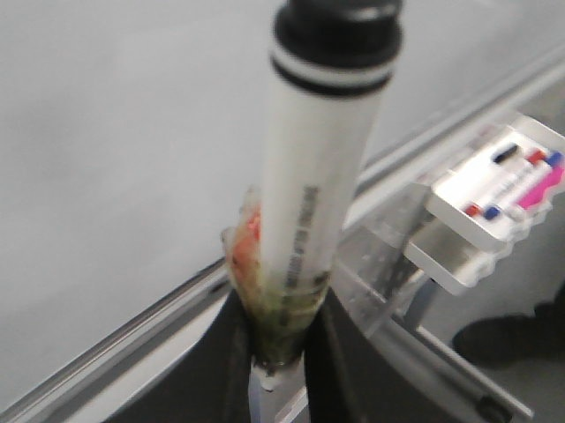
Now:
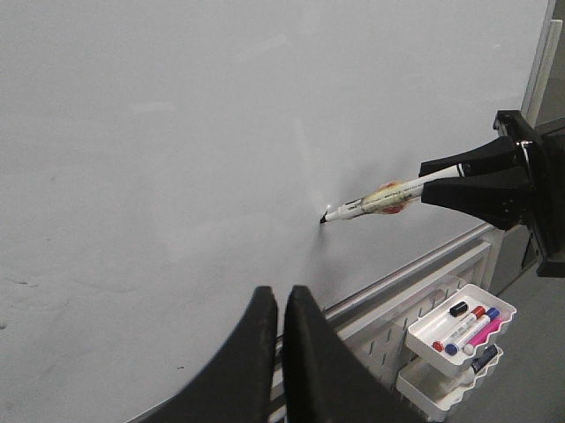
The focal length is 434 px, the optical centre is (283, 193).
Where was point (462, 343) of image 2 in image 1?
[508, 204]
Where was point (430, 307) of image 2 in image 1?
[467, 155]
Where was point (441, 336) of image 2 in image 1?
[479, 194]
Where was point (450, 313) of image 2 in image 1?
[495, 161]
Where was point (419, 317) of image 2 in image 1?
[450, 169]
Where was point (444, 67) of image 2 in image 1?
out of view
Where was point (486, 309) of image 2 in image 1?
[547, 154]
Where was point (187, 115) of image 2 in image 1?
out of view
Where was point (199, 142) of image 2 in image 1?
out of view
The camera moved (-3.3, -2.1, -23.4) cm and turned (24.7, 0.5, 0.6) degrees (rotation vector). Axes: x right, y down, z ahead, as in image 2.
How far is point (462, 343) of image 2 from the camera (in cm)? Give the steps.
In image 1: (508, 204)
Lens distortion: small
Corrected for the turn = (508, 204) rotated by (-24.7, -0.5, -0.6) degrees = (529, 403)
Parallax in x = 529 - 462 = 67 px
Pixels from centre = 529 - 283 = 246 px
Depth = (focal length * move right - pixels from centre * move ahead) / parallax = (434 * (-3.3) - 246 * (-23.4)) / 67 = (-1432.2 - (-5756.4)) / 67 = 4324.2 / 67 = 64.5 cm
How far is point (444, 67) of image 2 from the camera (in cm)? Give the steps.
In image 1: out of view, so can't triangulate
Depth by eye ≈ 46.9 cm
